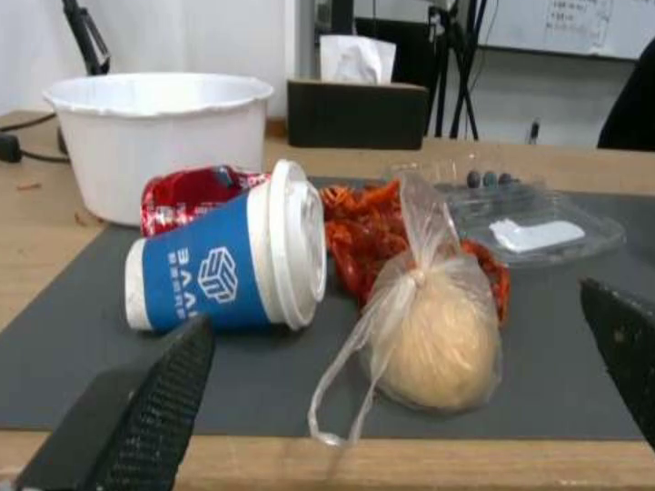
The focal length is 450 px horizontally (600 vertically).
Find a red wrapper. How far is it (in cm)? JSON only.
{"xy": [181, 196], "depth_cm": 36.1}
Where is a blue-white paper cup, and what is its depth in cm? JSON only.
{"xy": [247, 266], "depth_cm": 27.9}
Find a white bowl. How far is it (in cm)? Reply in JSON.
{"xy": [135, 128], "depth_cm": 38.6}
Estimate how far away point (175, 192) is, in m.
0.359
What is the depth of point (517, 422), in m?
0.264
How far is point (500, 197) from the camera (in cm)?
50.3
